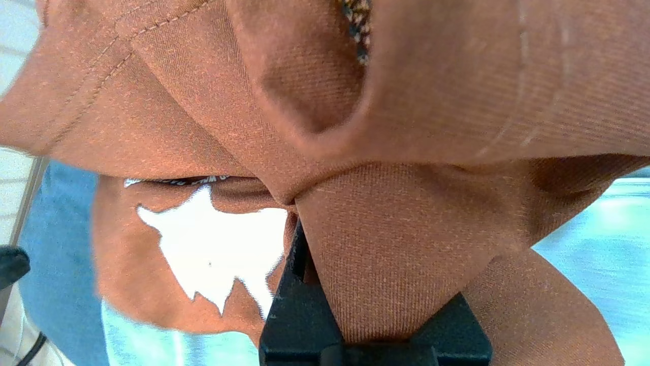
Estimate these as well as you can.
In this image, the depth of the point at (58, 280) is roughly 29 cm.
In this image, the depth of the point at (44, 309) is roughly 30 cm.
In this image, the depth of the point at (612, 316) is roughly 16 cm.
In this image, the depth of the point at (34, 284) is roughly 31 cm.
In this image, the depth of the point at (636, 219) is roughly 16 cm.
